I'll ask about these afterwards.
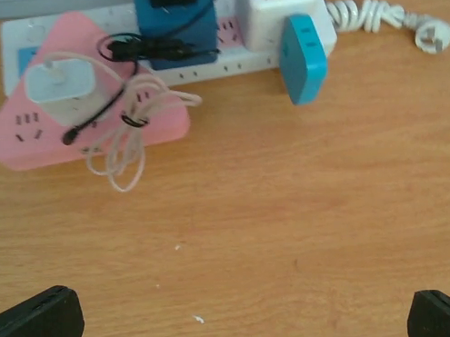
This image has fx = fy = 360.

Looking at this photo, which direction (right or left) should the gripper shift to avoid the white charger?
Right
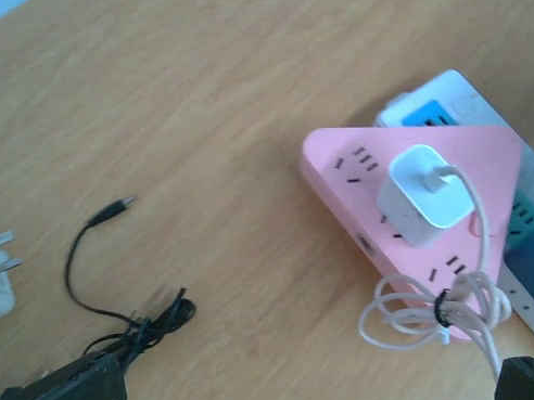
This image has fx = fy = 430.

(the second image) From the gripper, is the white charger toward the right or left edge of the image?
Right
